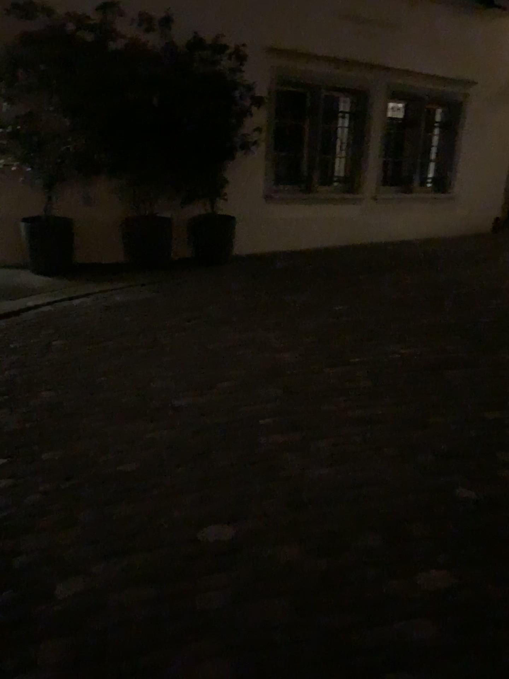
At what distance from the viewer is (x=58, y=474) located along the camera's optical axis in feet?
7.93

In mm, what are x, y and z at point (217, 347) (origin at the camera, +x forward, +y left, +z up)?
(3943, 252, -108)

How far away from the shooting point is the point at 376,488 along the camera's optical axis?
2.33m

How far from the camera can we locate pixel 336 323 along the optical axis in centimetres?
448

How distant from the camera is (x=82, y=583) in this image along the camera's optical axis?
1822 mm

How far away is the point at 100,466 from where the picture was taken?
2479mm

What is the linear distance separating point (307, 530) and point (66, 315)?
3268mm

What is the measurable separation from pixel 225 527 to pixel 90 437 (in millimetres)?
959

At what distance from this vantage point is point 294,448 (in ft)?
8.69

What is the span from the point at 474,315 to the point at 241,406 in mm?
2562

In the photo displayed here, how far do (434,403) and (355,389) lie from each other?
44 cm

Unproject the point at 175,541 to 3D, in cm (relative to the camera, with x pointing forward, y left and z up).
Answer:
(202, 28, -75)

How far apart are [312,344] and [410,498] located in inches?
72.7

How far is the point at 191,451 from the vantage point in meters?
2.62

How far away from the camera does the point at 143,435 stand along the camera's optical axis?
9.03 feet

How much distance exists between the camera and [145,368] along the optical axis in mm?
3551

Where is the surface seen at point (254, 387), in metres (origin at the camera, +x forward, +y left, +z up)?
(3.30, -0.01, -0.32)
